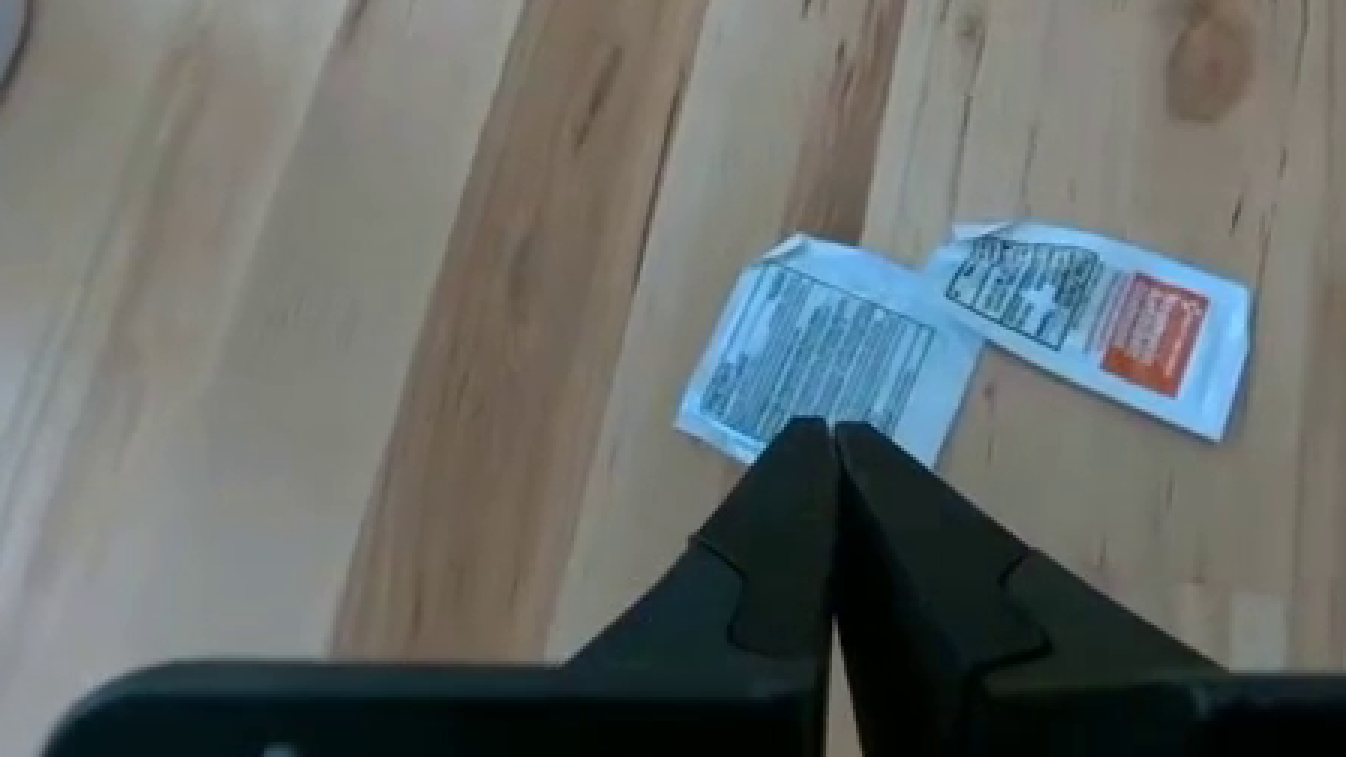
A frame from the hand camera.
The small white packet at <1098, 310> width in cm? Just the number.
3.0
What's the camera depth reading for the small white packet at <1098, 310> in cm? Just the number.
19.2
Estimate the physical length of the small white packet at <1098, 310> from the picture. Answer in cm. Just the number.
6.1
